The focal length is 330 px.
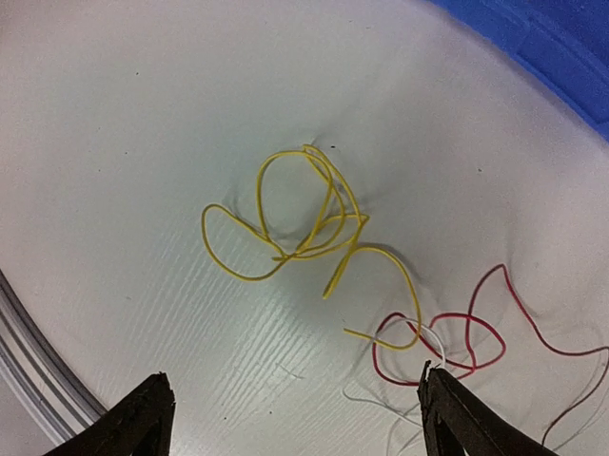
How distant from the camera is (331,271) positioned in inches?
7.13

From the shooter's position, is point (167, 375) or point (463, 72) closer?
point (463, 72)

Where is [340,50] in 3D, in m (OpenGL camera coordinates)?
(0.026, 0.109, -0.179)

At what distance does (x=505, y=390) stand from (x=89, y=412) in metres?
0.319

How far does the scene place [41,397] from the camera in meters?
0.218

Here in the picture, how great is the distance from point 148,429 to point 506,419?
0.690 feet

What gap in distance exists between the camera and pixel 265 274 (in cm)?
18.8

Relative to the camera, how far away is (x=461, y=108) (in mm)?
167

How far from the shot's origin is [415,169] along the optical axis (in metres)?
0.172

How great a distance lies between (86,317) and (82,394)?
7.5 centimetres

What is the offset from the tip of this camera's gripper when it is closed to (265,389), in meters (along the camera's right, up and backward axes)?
(-0.020, -0.049, -0.095)

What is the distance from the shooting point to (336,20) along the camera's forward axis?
0.590 ft

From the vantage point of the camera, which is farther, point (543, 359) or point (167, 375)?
point (167, 375)

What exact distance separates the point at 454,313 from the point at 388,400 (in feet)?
0.215

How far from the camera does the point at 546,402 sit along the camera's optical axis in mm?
154

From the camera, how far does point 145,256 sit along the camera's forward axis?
0.204m

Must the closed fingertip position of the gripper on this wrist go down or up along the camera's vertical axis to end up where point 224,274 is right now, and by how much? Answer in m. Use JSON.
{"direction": "up", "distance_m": 0.025}

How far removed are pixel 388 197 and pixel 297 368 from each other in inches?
4.47

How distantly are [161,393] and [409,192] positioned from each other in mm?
153

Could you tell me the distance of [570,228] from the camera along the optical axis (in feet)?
0.504

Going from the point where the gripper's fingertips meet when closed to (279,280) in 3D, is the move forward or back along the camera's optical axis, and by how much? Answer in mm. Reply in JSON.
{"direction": "forward", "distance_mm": 93}

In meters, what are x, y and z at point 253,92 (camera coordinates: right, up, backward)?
(-0.027, 0.084, -0.189)

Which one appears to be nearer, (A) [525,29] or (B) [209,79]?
(A) [525,29]

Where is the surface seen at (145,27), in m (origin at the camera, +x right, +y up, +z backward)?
(-0.121, 0.160, -0.207)

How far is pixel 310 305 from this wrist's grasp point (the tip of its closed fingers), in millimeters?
91

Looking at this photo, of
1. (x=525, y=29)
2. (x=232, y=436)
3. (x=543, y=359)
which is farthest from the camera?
(x=232, y=436)

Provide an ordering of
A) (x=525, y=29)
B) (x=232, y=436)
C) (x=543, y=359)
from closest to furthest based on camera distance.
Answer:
(x=525, y=29) < (x=543, y=359) < (x=232, y=436)
